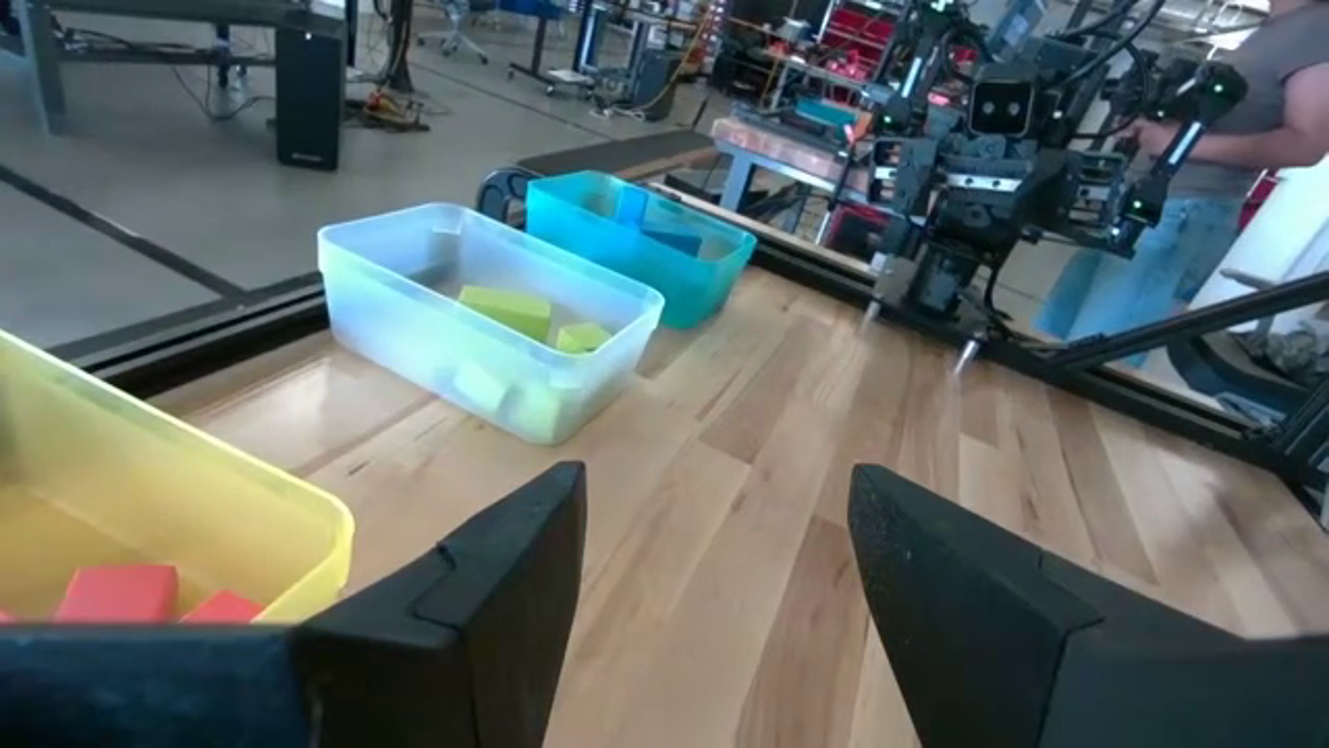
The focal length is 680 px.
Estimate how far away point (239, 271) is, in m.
1.866
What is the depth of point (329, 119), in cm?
260.4
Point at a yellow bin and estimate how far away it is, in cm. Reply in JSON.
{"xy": [127, 489], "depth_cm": 25.2}
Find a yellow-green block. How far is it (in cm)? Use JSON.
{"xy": [524, 310], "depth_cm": 44.6}
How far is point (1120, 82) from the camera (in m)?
0.535
